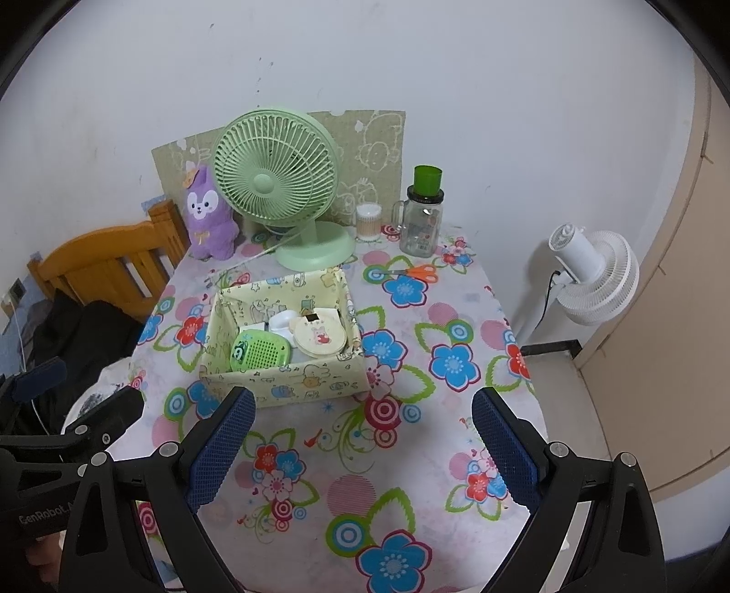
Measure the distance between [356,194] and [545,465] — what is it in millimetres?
649

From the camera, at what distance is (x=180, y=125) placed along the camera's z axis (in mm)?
429

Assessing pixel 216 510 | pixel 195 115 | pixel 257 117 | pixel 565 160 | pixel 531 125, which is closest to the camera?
pixel 216 510

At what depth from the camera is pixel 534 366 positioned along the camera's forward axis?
1207 mm

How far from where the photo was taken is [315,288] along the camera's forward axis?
41.4cm

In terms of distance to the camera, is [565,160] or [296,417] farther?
[565,160]

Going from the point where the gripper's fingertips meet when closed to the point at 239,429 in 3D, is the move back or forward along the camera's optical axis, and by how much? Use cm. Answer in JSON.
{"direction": "back", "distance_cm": 3.5}

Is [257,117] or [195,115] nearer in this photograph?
[257,117]

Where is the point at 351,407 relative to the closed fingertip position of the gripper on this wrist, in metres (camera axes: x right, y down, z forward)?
(-0.017, 0.092, 0.237)

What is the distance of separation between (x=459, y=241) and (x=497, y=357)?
32.6cm

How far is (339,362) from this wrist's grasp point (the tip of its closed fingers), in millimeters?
177

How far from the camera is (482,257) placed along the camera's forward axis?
0.77m

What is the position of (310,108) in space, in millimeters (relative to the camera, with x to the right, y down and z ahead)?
(-109, -418, 458)

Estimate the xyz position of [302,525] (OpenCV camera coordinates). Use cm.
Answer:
(-7.1, 25.2, 25.7)

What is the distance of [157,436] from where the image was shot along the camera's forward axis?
0.32m

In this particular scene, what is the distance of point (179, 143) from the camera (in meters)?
0.46

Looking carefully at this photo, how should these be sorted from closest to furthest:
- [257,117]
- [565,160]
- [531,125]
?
[257,117], [531,125], [565,160]

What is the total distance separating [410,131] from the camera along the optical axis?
0.51 meters

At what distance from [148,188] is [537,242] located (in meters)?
1.13

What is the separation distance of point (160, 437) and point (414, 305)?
0.48 meters

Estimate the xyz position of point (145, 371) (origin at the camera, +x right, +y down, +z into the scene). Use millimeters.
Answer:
(-396, 108, 389)

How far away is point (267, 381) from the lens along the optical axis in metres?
0.30

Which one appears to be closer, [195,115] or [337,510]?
[337,510]

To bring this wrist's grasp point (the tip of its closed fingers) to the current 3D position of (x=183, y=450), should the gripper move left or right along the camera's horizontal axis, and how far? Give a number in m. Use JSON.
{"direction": "left", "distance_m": 0.057}

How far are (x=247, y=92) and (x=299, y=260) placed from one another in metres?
0.39

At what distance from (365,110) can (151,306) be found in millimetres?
909

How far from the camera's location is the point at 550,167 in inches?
21.42
